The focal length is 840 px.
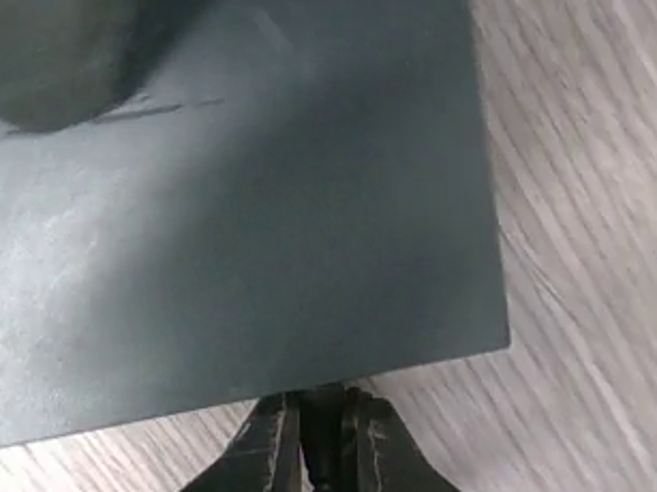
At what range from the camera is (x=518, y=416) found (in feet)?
0.519

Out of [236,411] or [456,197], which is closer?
[456,197]

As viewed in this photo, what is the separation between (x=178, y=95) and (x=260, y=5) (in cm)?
1.7

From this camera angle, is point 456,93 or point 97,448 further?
point 97,448

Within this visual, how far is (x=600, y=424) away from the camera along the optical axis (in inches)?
6.33

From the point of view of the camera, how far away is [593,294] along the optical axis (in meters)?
0.156

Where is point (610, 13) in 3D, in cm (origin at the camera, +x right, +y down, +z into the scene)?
(4.9, -4.0, 14.8)

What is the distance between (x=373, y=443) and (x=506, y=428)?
53 mm

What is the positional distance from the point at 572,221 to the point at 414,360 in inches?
1.84

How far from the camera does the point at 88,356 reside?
12.1cm

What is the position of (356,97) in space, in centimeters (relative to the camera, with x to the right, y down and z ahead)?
(0.4, -2.1, 12.2)

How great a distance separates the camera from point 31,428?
4.77 inches

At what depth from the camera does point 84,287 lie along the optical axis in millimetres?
119

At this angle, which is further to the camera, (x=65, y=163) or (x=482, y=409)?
(x=482, y=409)

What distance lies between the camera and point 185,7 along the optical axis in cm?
11.6

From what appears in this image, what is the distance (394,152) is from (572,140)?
44 millimetres

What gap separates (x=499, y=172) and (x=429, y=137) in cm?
3.1

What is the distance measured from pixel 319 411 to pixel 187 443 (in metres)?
0.032

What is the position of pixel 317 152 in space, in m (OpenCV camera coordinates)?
(-0.001, -0.013, 0.121)

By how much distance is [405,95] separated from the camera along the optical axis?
12.3cm

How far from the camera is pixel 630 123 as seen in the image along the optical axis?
0.498 ft
